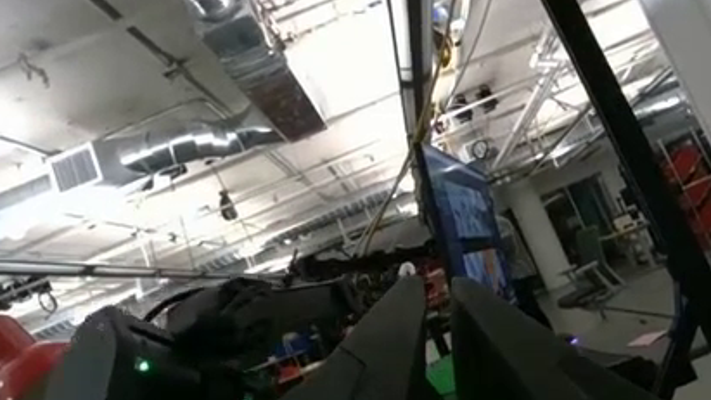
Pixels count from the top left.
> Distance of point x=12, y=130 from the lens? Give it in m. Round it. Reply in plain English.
That's 3.0 m.
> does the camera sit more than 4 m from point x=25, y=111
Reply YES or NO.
NO.
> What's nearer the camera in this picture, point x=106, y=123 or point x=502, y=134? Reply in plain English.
Closer: point x=106, y=123
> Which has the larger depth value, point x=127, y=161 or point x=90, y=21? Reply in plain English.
Point x=127, y=161 is deeper.
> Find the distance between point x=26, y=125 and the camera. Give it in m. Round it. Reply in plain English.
It's 3.0 m away.
